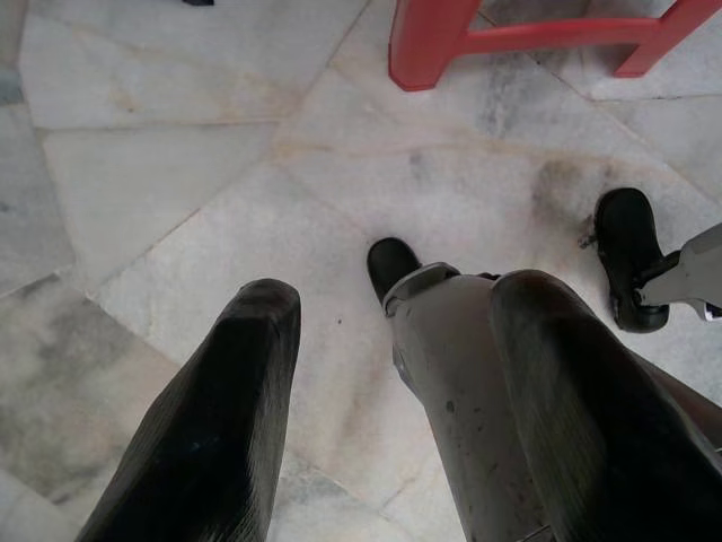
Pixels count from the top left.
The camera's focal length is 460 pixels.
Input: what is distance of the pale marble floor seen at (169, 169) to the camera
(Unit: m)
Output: 0.625 m.
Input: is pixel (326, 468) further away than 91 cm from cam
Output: No.
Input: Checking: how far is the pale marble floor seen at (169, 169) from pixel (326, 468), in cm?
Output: 47.5 cm.
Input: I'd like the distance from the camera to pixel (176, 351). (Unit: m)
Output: 0.647 m.
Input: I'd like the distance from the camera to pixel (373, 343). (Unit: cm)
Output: 64.3 cm.
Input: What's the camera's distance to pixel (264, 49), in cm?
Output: 60.9 cm.
